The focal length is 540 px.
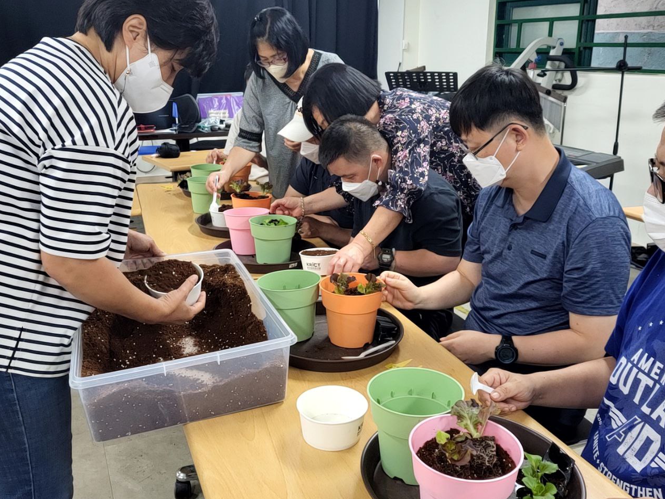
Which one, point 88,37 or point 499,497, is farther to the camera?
point 88,37

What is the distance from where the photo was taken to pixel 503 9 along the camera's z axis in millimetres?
4979

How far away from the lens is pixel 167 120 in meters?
5.21

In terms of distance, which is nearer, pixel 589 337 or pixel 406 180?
pixel 589 337

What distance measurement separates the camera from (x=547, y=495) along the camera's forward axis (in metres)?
0.75

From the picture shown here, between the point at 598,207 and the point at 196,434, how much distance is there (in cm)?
99

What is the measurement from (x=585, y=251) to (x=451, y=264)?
62cm

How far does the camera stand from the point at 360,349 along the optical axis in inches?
49.5

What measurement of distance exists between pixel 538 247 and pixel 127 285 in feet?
3.07

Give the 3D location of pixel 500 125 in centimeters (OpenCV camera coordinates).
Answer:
(40, -30, 130)

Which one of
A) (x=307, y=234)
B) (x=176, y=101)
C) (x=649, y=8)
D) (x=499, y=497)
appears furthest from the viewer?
(x=176, y=101)

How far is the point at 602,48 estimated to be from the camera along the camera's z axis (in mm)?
4363

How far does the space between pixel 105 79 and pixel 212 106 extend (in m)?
4.74

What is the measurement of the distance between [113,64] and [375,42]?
227 inches

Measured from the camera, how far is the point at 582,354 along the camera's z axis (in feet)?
4.13

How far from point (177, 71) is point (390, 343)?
0.77m

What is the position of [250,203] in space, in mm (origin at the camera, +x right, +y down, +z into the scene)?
(-311, -175, 2060)

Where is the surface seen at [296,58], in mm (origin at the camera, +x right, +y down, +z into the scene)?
(-150, -784, 2232)

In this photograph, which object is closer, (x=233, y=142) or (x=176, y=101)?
(x=233, y=142)

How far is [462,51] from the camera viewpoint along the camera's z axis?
213 inches

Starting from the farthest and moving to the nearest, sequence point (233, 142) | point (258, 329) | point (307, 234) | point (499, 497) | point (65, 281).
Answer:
point (233, 142)
point (307, 234)
point (258, 329)
point (65, 281)
point (499, 497)

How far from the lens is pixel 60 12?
5.11 metres

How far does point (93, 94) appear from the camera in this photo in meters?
0.96
